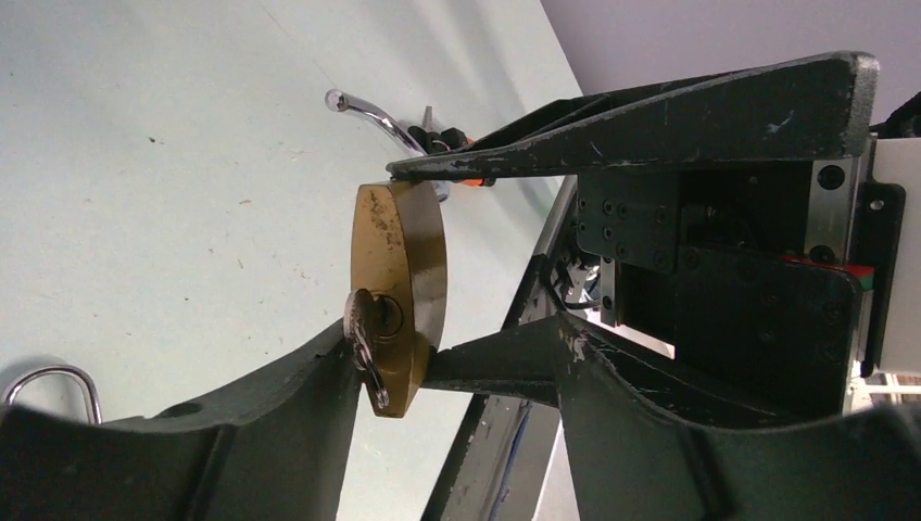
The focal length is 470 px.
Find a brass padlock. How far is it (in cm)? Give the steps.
Pixel: (399, 271)
Edge pixels: (386, 416), (406, 182)
Size in the image = √((406 - 386)² + (416 - 182)²) = 235 px
Real size ≈ 6.8 cm
Depth = focal length × real size / size in the image = 470 × 6.8 / 235 = 13.6 cm
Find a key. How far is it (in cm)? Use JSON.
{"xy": [364, 340], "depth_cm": 12.8}
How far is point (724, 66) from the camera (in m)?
0.673
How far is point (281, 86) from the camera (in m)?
0.307
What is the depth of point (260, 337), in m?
0.270
